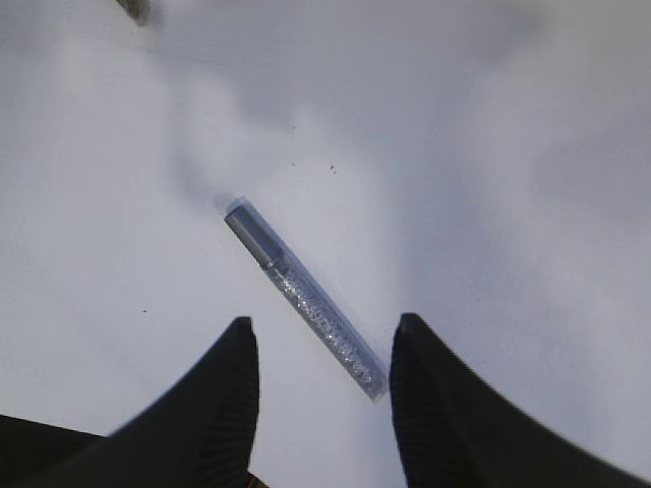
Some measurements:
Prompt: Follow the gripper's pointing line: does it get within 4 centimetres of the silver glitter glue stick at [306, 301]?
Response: nope

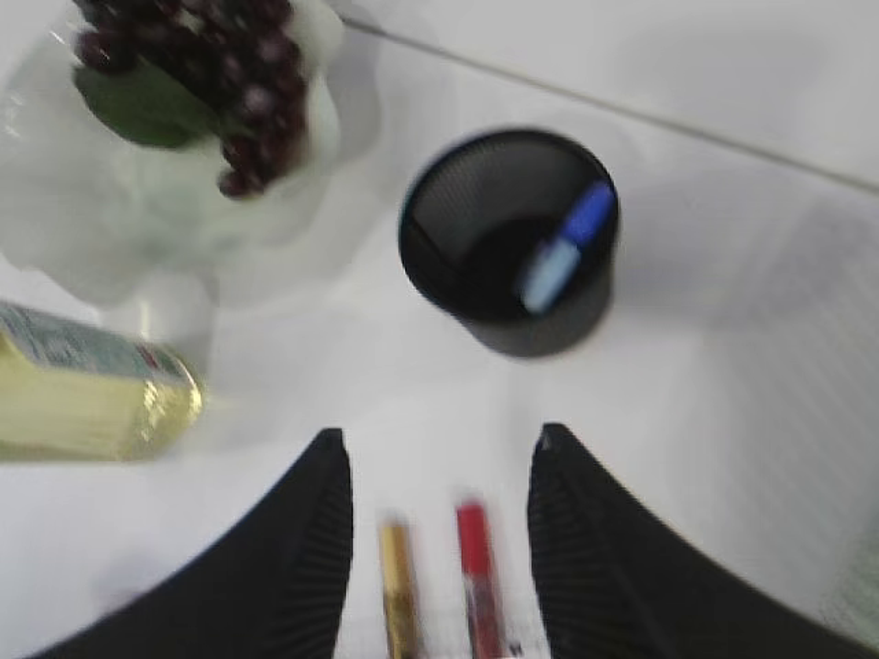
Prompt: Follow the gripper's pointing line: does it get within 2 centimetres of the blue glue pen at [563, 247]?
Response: nope

